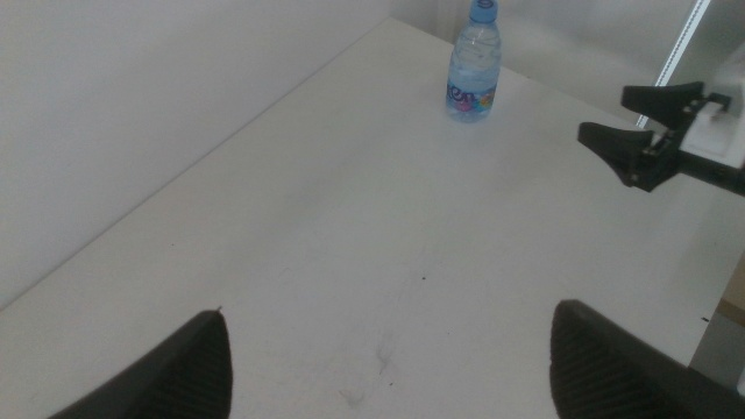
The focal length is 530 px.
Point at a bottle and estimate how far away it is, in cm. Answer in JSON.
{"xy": [477, 51], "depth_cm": 63.4}
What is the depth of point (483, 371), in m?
0.531
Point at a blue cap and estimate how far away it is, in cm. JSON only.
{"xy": [484, 18], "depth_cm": 60.3}
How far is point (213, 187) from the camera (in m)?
0.709
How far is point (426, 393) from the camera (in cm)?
52.2
